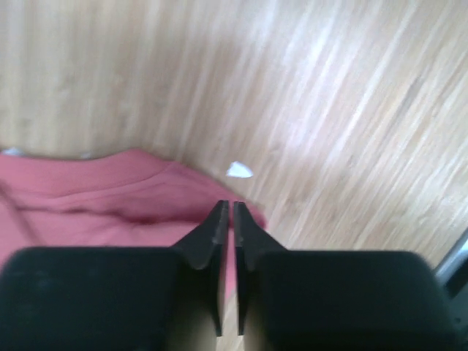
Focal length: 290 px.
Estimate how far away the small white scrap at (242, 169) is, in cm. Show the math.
True size ≈ 1.3 cm
Edges: (229, 168), (251, 171)
Size in the image = √((251 − 229)² + (171 − 168)²) = 22 px
Distance from the camera = focal length × true size ÷ size in the image = 290 × 1.3 ÷ 22 = 17.1 cm
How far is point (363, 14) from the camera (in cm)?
13.6
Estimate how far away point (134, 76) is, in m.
0.147
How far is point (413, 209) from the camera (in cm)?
17.7
